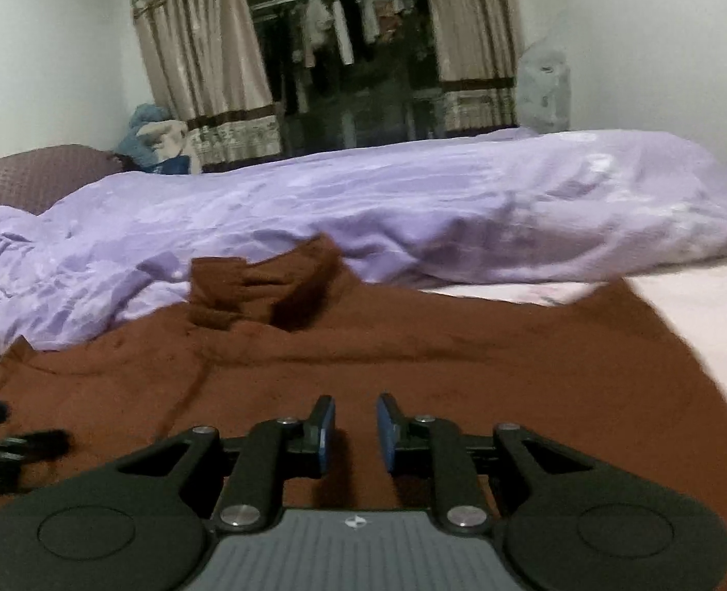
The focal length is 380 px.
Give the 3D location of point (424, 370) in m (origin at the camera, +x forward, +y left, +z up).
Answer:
(0.210, -0.034, -0.041)

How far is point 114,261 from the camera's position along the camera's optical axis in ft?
1.941

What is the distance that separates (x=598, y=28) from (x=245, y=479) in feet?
7.389

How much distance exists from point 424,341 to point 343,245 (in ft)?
0.736

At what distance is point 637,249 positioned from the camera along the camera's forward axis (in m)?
0.346

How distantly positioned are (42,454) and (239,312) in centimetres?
21.2

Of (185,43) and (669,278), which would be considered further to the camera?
(185,43)

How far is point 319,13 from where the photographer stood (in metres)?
2.392

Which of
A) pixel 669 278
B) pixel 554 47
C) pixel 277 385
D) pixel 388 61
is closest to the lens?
pixel 277 385

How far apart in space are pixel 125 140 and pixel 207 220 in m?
2.129

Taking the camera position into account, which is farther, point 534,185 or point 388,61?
point 388,61

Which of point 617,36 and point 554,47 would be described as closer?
point 617,36

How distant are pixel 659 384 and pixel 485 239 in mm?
246

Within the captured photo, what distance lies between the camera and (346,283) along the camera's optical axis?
374 millimetres

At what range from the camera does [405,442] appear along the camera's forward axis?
0.094m

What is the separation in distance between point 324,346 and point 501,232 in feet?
0.837

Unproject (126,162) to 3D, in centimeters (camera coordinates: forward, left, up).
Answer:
(200.0, 149.2, 86.2)

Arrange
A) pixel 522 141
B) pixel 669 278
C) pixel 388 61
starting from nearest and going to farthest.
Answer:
pixel 669 278 < pixel 522 141 < pixel 388 61

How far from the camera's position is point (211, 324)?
0.337 metres

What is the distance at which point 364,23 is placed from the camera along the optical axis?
2.494 m

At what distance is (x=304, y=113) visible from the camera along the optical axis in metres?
3.142

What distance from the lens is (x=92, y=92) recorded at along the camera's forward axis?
1.838 meters

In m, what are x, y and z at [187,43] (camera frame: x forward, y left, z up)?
(1.944, 1.146, 1.691)
